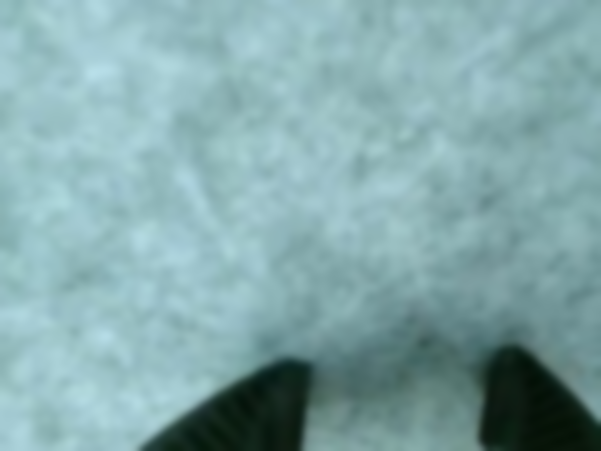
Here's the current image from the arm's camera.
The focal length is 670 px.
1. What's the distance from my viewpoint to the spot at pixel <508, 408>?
102 mm
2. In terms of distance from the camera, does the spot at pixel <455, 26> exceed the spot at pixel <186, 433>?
No
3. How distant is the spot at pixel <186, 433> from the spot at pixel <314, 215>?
37 mm
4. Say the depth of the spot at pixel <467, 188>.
91 mm
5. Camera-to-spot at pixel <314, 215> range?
92 mm
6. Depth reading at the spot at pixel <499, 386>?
106 mm
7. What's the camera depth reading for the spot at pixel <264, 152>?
85 mm
